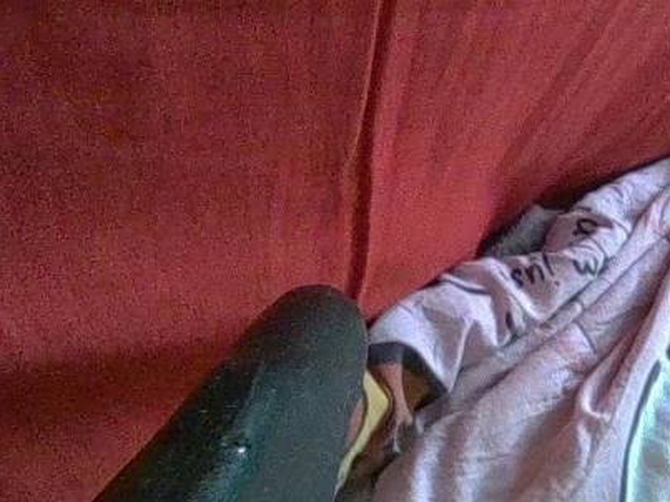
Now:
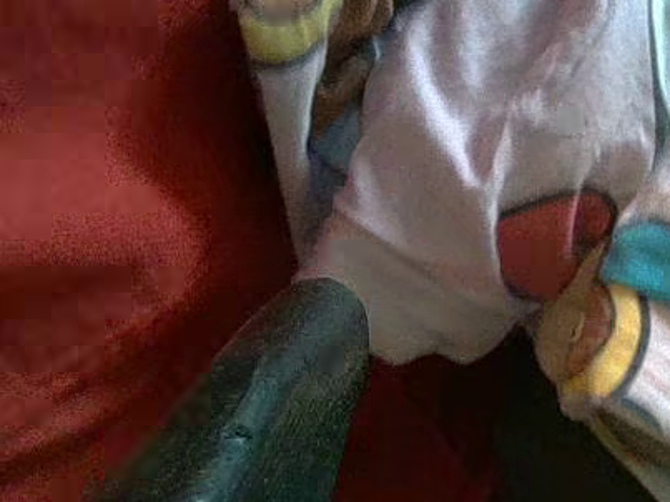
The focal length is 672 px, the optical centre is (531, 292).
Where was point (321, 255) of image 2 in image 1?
out of view
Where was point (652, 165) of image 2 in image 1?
out of view
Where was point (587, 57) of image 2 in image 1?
out of view
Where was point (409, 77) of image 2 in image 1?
[410, 501]
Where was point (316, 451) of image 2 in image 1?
on the gripper
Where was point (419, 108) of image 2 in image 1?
out of view
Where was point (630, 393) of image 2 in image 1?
out of view
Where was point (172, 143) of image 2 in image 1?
out of view
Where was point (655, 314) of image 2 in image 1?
out of view
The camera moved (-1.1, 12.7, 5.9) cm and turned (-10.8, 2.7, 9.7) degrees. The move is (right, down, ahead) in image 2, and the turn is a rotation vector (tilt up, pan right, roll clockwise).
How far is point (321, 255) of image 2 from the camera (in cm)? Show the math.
Match in image 1: out of view, so can't triangulate
Estimated depth ≈ 25.1 cm
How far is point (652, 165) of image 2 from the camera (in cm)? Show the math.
Match in image 1: out of view, so can't triangulate
Estimated depth ≈ 27.5 cm
